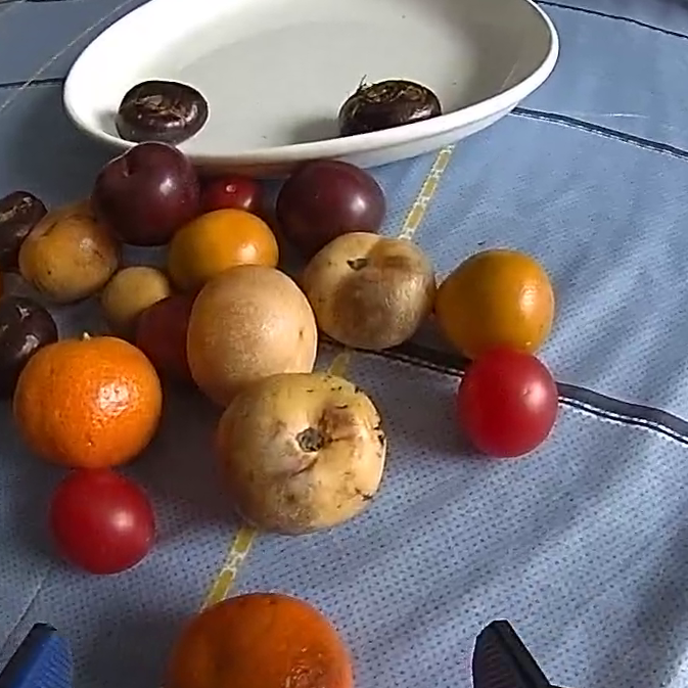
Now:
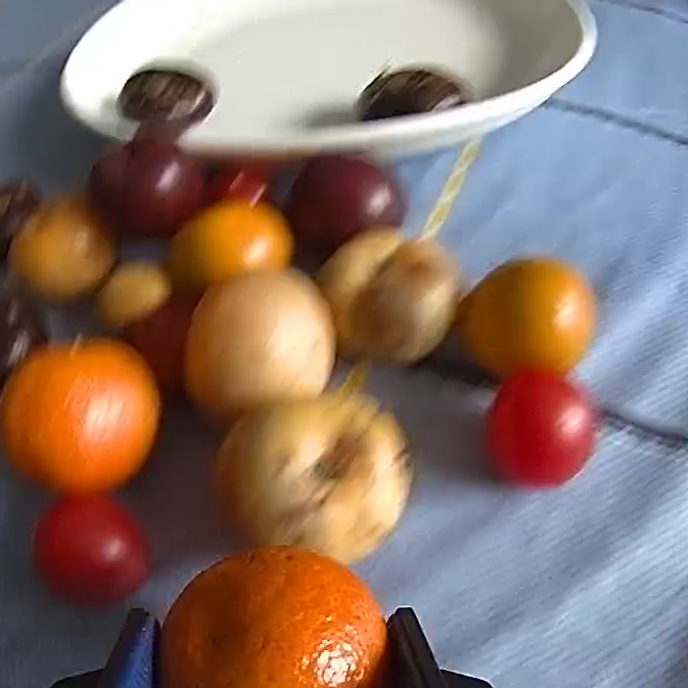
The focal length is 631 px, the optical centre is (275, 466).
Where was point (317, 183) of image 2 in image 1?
[302, 188]
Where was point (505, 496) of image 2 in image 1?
[477, 465]
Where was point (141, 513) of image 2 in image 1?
[147, 484]
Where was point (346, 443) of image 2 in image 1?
[328, 418]
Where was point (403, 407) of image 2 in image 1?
[382, 386]
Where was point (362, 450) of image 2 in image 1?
[343, 423]
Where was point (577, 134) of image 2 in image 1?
[545, 138]
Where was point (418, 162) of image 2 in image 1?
[397, 166]
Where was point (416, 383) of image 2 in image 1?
[394, 365]
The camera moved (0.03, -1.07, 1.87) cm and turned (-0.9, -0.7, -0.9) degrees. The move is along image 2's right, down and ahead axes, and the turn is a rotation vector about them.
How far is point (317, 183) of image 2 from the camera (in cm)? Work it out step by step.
Match in image 1: (302, 188)
Lens distortion: too large to triangulate
Depth by eye ~ 19.3 cm
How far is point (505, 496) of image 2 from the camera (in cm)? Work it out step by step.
Match in image 1: (477, 465)
Lens distortion: too large to triangulate
Depth by eye ~ 16.7 cm
